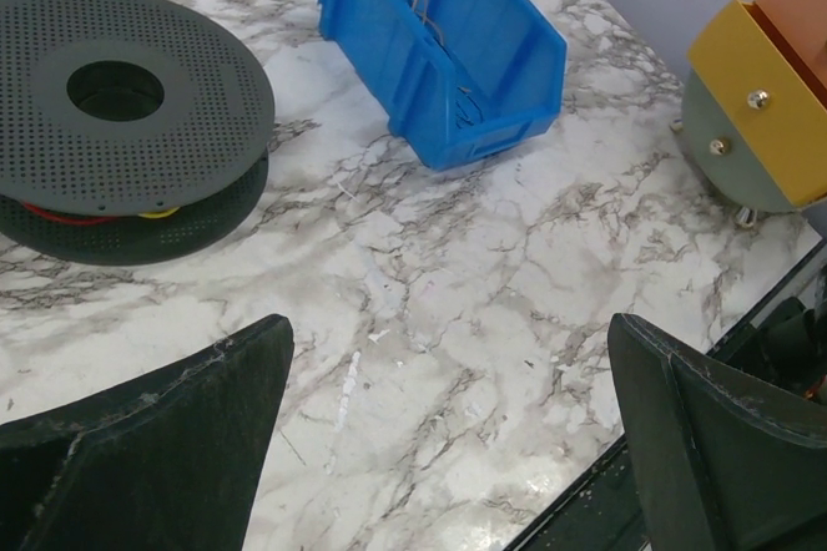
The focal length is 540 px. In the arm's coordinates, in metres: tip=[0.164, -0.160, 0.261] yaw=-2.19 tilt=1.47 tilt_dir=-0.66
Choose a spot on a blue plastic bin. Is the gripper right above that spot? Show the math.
Blue plastic bin: at (449, 111)
Where the gripper would land: (320, 491)
Gap right in the image ≈ 0.049 m
Gap up in the image ≈ 0.282 m
Image right, in the arm's axes = (cos(yaw), sin(yaw)) = (cos(-2.19), sin(-2.19)) = (-0.580, -0.814)
Image up, in the arm's axes = (-sin(yaw), cos(yaw)) = (0.814, -0.580)
Move = gap right × image right + gap up × image up = 0.049 × (-0.580, -0.814) + 0.282 × (0.814, -0.580) = (0.201, -0.203) m
Target = tip + move = (0.164, -0.160) + (0.201, -0.203) = (0.365, -0.363) m
Distance to move = √(0.201² + (-0.203)²) = 0.286 m
Lined up (within 0.02 m)? 0.286 ≥ 0.02, so no
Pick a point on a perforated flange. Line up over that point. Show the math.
Perforated flange: at (111, 109)
Where the gripper would land: (320, 491)
Gap right in the image ≈ -0.186 m
Gap up in the image ≈ 0.226 m
Image right, in the arm's axes = (cos(yaw), sin(yaw)) = (cos(-2.19), sin(-2.19)) = (-0.580, -0.814)
Image up, in the arm's axes = (-sin(yaw), cos(yaw)) = (0.814, -0.580)
Move = gap right × image right + gap up × image up = -0.186 × (-0.580, -0.814) + 0.226 × (0.814, -0.580) = (0.292, 0.020) m
Target = tip + move = (0.164, -0.160) + (0.292, 0.020) = (0.456, -0.140) m
Distance to move = √(0.292² + 0.020²) = 0.293 m
Lined up to begin with (within 0.02 m)? 0.293 ≥ 0.02, so no
